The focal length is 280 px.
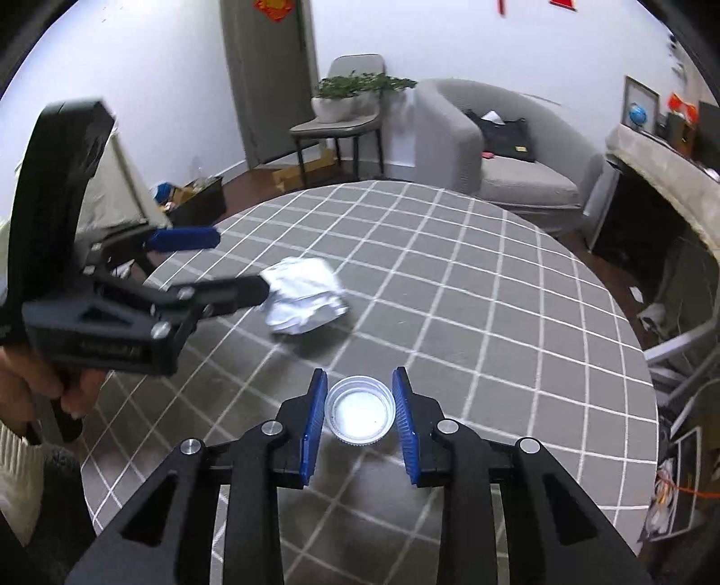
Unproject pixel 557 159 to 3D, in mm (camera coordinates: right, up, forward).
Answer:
(818, 592, 806)

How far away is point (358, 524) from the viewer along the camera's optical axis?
0.098m

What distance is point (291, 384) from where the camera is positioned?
0.504 feet

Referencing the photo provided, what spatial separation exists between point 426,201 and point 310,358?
0.732 feet

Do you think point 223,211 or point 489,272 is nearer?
point 489,272

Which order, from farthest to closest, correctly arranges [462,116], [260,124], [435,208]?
[260,124]
[462,116]
[435,208]

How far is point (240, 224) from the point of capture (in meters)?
0.292

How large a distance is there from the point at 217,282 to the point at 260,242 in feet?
0.520

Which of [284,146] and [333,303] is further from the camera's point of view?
[284,146]

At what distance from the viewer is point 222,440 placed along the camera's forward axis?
0.422 feet

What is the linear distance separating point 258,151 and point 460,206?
2.406 meters

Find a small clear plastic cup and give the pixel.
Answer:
(360, 411)

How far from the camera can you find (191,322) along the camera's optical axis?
0.095 m

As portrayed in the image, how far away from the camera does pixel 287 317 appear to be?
0.481 feet

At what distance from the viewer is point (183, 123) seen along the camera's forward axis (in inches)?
53.91

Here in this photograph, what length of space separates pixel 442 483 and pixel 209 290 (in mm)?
116

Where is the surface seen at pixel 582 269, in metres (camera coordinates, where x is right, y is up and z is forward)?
(0.218, 0.033, 0.205)

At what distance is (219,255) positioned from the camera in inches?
9.98
